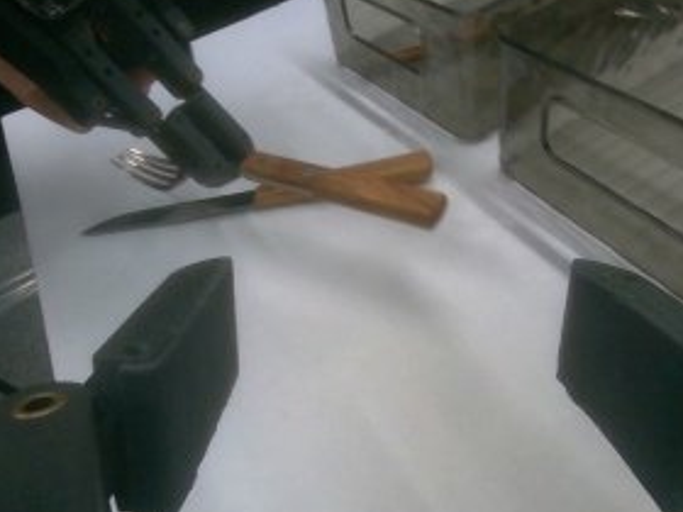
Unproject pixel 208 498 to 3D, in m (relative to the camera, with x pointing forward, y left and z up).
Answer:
(0.197, 0.049, -0.090)

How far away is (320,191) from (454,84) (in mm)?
101

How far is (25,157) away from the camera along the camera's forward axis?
38.4 centimetres

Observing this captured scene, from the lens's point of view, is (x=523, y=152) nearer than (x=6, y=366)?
Yes

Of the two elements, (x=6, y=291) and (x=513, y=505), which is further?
(x=6, y=291)

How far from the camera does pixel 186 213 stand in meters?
0.307

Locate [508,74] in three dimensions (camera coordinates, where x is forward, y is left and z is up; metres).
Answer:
(0.232, -0.074, 0.080)

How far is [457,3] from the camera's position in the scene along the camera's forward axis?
0.414 metres

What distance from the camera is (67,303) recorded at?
0.279m

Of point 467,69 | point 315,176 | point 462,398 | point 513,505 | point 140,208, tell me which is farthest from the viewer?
point 140,208

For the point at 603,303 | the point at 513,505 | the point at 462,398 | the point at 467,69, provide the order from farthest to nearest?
the point at 467,69, the point at 462,398, the point at 513,505, the point at 603,303

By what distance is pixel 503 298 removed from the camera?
0.230 m

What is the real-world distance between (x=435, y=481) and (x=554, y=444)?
0.145ft

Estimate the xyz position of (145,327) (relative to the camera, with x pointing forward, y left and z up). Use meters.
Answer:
(0.075, 0.027, -0.010)

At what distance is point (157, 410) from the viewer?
0.067m

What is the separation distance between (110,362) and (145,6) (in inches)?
8.71

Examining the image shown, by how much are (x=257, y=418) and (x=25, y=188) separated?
25.4cm

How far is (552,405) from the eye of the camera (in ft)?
0.639

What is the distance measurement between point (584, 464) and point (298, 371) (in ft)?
0.372

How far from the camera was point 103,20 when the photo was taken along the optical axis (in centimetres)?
23.5

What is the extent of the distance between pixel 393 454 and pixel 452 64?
0.192m

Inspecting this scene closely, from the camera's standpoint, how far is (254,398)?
8.70 inches
